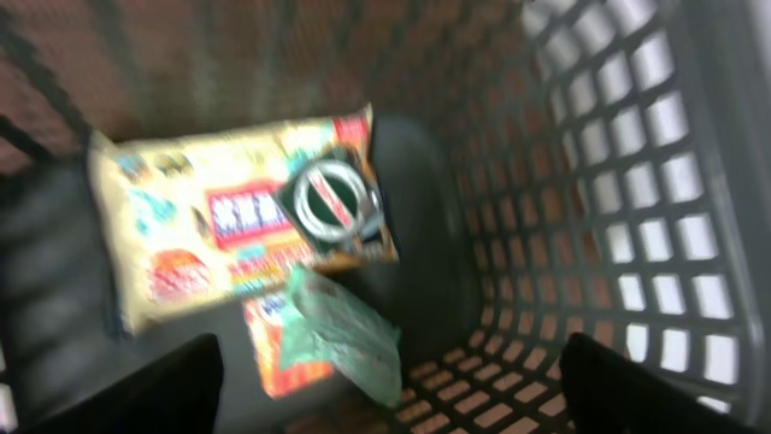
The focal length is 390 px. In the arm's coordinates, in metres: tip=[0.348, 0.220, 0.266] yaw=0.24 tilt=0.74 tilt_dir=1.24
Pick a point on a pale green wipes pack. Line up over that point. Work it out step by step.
Pale green wipes pack: at (339, 333)
Spot straight below the gripper: (253, 301)
Error right in the picture ≈ 0.059 m
Error up in the picture ≈ -0.023 m
Picture right, in the arm's axes = (cos(yaw), sin(yaw)) = (cos(0.24), sin(0.24)) = (0.971, 0.238)
Picture up, in the arm's axes = (-sin(yaw), cos(yaw)) = (-0.238, 0.971)
Move = error right × picture right + error up × picture up = 0.059 × (0.971, 0.238) + (-0.023) × (-0.238, 0.971) = (0.063, -0.008) m
New position = tip + move = (0.348, 0.220) + (0.063, -0.008) = (0.411, 0.212) m
Length of the move = √(0.063² + (-0.008)²) = 0.064 m
Lined up to begin with (within 0.02 m)? 0.064 ≥ 0.02, so no
